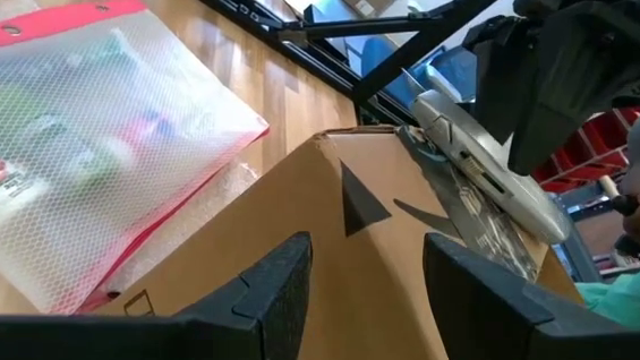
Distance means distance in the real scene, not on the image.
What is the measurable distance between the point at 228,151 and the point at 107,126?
0.128 meters

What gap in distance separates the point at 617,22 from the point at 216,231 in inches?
7.73

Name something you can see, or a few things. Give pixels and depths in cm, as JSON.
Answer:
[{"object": "pouch", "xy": [84, 147], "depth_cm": 31.4}]

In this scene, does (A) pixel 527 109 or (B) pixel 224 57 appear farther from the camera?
(B) pixel 224 57

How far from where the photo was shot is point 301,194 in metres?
0.132

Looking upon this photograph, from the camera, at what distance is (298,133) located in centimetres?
60.0

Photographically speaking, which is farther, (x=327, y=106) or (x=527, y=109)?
(x=327, y=106)

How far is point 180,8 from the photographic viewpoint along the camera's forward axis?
539mm

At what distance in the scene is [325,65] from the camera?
753mm

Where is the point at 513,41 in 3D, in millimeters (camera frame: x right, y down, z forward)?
(119, -85, 223)

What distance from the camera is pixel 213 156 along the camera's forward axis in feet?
1.354

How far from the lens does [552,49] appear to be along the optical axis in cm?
17.2

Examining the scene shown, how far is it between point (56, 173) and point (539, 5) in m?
0.350

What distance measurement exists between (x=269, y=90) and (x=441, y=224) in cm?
50.0

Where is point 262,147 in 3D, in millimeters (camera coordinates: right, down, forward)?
(-82, -46, 524)

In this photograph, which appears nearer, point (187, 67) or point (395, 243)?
point (395, 243)

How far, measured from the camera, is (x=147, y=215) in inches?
13.17

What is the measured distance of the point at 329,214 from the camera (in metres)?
0.126
